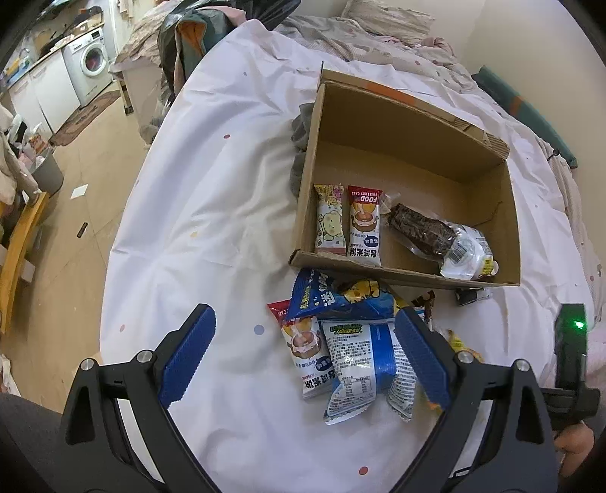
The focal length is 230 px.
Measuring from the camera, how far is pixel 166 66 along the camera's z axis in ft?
1.250

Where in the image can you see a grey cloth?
[303,152]

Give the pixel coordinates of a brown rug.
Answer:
[89, 116]

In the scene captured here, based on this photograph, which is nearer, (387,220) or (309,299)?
(309,299)

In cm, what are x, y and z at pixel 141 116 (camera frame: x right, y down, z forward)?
(-52.2, -40.4, 52.8)

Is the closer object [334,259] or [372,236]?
[334,259]

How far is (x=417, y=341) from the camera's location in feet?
0.275

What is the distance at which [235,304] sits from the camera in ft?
0.727

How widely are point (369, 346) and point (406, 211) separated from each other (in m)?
0.177

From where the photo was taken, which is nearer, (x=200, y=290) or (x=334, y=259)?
(x=334, y=259)

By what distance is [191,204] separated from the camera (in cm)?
27.3

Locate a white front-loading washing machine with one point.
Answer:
(91, 63)

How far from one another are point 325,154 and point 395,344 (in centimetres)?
24.3

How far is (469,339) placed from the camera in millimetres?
235

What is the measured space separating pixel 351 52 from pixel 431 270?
824 millimetres

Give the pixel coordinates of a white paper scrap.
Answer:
(80, 192)

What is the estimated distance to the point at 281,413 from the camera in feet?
0.577

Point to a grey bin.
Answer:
[49,173]

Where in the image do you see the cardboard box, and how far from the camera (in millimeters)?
(379, 159), 304 millimeters

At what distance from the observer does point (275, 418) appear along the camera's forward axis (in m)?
0.172

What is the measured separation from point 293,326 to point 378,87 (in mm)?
406

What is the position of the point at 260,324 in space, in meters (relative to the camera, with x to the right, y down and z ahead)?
(-0.044, 0.079, 0.217)

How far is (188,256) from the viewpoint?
0.238 meters
